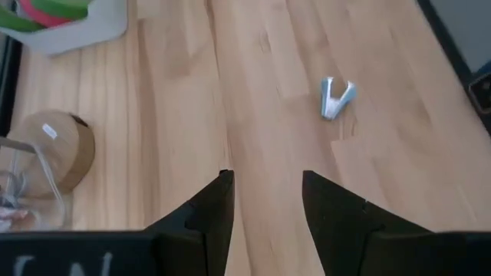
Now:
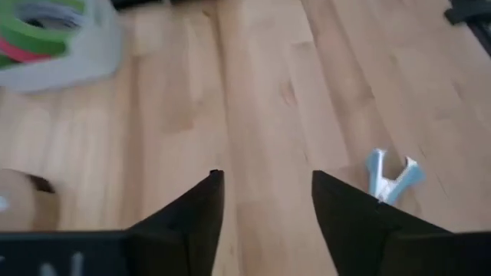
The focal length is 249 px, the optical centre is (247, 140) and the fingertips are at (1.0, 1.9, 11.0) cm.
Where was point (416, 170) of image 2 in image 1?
[354, 90]
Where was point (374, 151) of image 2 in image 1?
[325, 79]
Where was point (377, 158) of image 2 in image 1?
[327, 84]
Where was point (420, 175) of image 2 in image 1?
[356, 93]
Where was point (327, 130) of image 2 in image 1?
[293, 69]
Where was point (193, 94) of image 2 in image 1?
[189, 49]
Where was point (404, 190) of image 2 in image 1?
[345, 105]
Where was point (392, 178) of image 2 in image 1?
[337, 97]
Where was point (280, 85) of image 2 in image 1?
[258, 37]
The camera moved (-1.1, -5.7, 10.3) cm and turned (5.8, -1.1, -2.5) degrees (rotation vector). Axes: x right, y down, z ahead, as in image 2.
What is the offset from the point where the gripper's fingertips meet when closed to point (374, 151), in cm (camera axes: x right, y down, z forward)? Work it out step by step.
Same point in image 1: (325, 79)
Lens distortion: small
With the camera's turn undone = (325, 79) rotated by (-5.8, 1.1, 2.5) degrees = (331, 108)
Shift in x = 331 - 374 = -43 px
Pixels from centre = 331 - 247 = 84 px
Depth = (focal length · move right - pixels from centre · move ahead) / shift = (249 · (-1.1) - 84 · 10.3) / (-43) = (-273.9 - 865.2) / (-43) = -1139.1 / (-43) = 26.5 cm
Right of the camera = (x - centre x) · depth / focal length = (374 - 247) · 26.5 / 249 = 13.5 cm
Down from the camera = (y - centre y) · depth / focal length = (151 - 140) · 26.5 / 249 = 1.2 cm
From the fingertips = (right, down, depth) - fingertips = (13.5, 1.2, 26.5) - (1.0, 1.9, 11.0) = (12.5, -0.7, 15.5) cm
If I closed now, would that point be between the fingertips? no
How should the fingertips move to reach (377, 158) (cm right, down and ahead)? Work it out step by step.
Same point in image 1: (327, 84)
Lens distortion: small
With the camera's turn undone = (327, 84) rotated by (-5.8, 1.1, 2.5) degrees = (333, 113)
Shift in y = 113 - 158 = -45 px
Pixels from centre = 113 - 140 = -27 px
Depth = (focal length · move down - pixels from centre · move ahead) / shift = (249 · (-5.7) - (-27) · 10.3) / (-45) = (-1419.3 - (-278.1)) / (-45) = -1141.2 / (-45) = 25.4 cm
Right of the camera = (x - centre x) · depth / focal length = (377 - 247) · 25.4 / 249 = 13.3 cm
Down from the camera = (y - centre y) · depth / focal length = (158 - 140) · 25.4 / 249 = 1.8 cm
From the fingertips = (right, down, depth) - fingertips = (13.3, 1.8, 25.4) - (1.0, 1.9, 11.0) = (12.3, -0.1, 14.4) cm
If I closed now, would that point be between the fingertips? no
